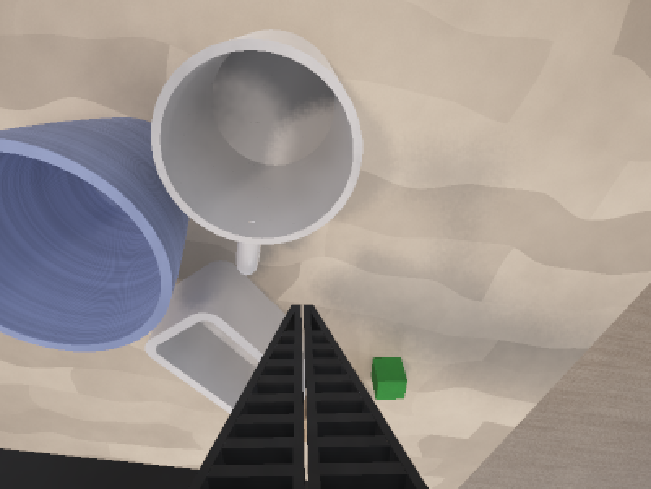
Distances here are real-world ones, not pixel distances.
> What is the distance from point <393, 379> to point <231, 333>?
Roughly 14.4 cm
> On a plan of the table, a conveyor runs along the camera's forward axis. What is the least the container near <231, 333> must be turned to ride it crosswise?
Roughly 56 degrees
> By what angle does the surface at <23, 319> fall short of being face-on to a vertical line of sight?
Roughly 84 degrees
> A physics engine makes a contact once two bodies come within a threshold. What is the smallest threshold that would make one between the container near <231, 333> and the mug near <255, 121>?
Roughly 4.0 cm
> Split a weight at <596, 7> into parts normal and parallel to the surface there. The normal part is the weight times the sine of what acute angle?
Roughly 90 degrees
